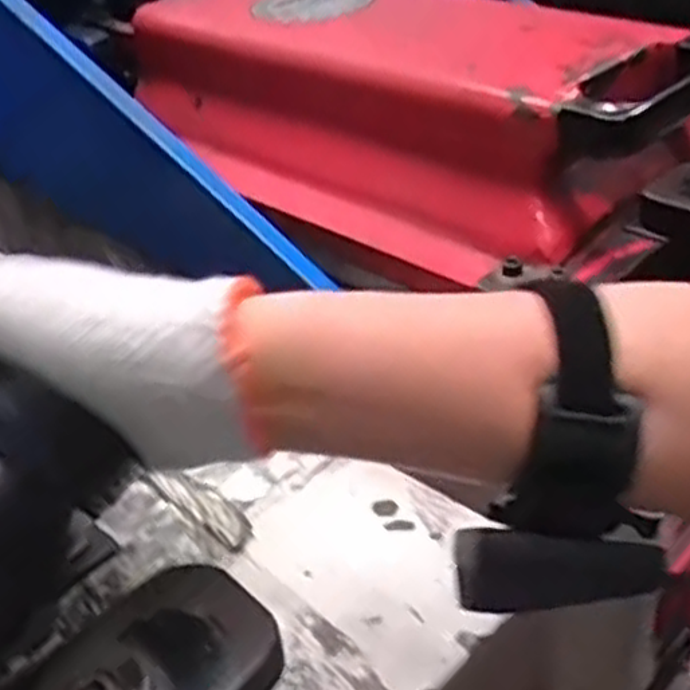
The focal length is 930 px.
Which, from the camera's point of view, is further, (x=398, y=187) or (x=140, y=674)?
(x=398, y=187)

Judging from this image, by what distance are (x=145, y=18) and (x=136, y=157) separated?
198 mm

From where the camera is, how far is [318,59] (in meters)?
0.67

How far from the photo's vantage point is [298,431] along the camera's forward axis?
0.31 metres

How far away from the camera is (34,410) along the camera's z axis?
0.959ft

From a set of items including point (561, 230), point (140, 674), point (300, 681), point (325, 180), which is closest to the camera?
point (140, 674)

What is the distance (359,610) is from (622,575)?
0.440 ft

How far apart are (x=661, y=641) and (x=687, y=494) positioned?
0.733 feet

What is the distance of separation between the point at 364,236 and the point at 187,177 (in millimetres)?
123

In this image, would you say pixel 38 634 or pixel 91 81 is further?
pixel 91 81

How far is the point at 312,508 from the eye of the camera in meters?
0.47

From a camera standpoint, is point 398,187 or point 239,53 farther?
point 239,53

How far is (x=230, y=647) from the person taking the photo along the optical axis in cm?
32.5

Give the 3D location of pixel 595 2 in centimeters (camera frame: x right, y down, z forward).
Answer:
(32.2, -44.2, 119.7)

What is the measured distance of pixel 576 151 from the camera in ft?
1.74

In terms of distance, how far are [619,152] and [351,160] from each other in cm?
19.4

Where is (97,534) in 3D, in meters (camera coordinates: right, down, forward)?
(-0.125, 0.096, 0.467)

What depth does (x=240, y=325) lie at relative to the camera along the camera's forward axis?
294 mm

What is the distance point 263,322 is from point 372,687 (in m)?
0.17

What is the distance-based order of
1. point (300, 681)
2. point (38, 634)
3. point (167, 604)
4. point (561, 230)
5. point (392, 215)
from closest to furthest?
point (167, 604) → point (300, 681) → point (38, 634) → point (561, 230) → point (392, 215)

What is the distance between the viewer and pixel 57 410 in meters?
0.30

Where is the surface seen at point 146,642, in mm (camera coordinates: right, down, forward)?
(-69, 104, 324)

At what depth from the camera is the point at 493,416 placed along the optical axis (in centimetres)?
29.5
